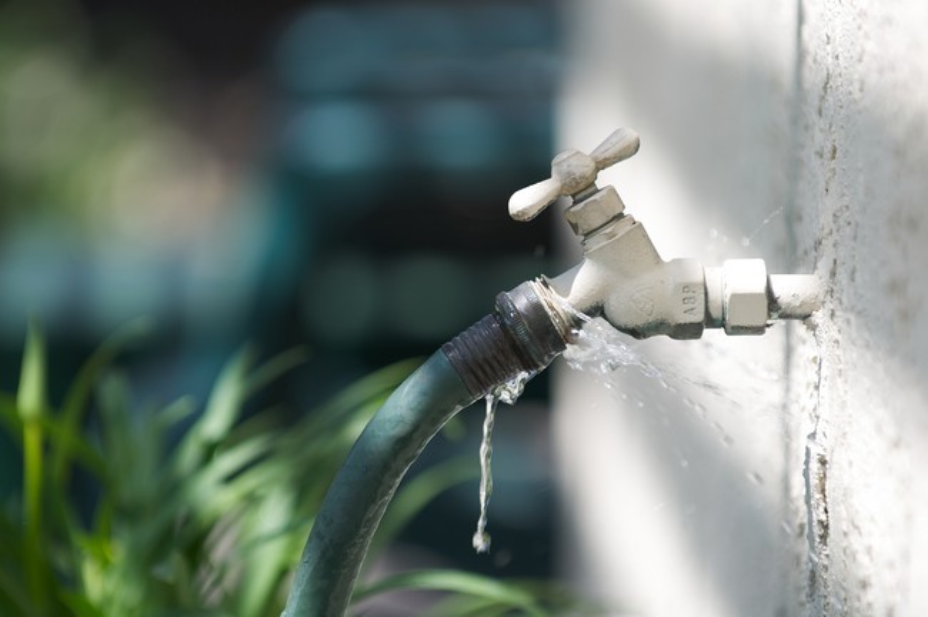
Prompt: i need the depth for the hex nut fitting seen at x=745, y=296
Answer in centimeters. Round it. Write numbers in words.
Response: Seventy-six centimetres.

Prompt: I'd like the distance from the camera to the threaded hose connector. Answer in centimeters. Round it. Write numbers in words.
Response: Seventy-five centimetres.

Prompt: Distance between pixel x=360, y=489 and the outdoor faucet seen at x=644, y=272 please
Answer in centimeters. Round it. Write numbers in words.
Response: Thirteen centimetres.

Prompt: Using depth, how far is the hex nut fitting seen at x=745, y=296 from the threaded hose connector seen at x=510, y=340, in centimeters? Round it. Write numbers in words.
Response: Nine centimetres.

